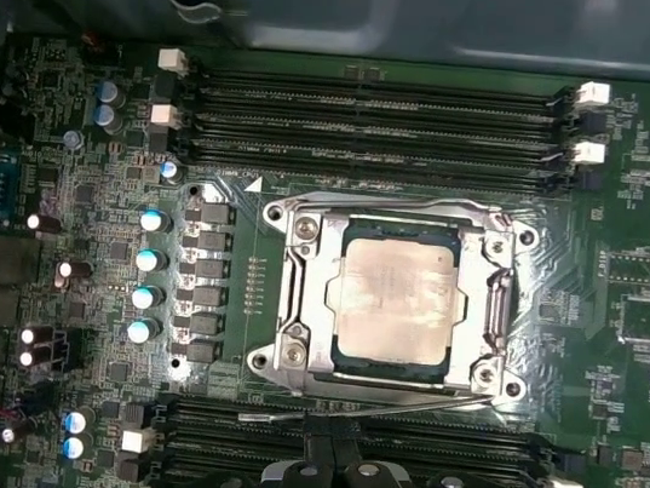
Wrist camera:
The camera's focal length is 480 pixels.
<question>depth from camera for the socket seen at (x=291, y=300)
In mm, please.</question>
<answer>178mm</answer>
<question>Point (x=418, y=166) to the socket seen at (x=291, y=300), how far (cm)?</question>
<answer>7.0cm</answer>
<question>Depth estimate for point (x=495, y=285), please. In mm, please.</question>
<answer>177mm</answer>
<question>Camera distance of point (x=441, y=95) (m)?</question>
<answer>0.185m</answer>
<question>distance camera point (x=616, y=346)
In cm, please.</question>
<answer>18.2cm</answer>
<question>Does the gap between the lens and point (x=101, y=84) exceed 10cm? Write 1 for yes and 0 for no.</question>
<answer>1</answer>
